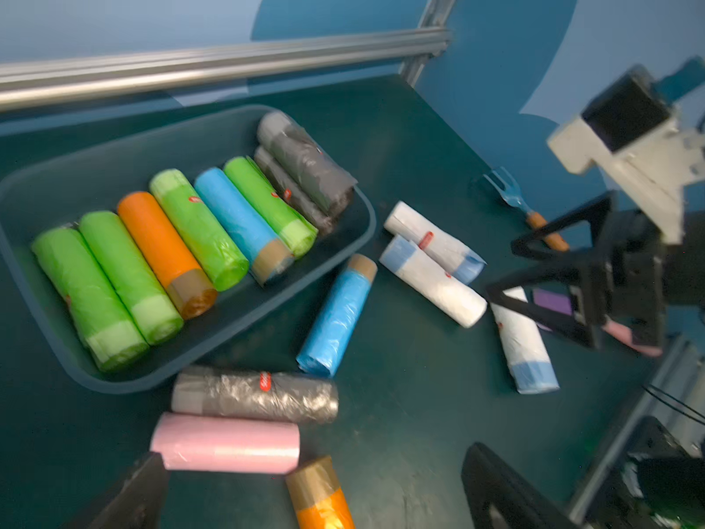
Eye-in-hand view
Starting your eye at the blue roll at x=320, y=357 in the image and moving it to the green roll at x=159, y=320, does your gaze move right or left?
Left
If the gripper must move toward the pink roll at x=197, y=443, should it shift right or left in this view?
Left
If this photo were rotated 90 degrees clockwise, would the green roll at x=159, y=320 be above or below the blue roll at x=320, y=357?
Above
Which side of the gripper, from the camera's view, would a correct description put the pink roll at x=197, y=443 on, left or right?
Left
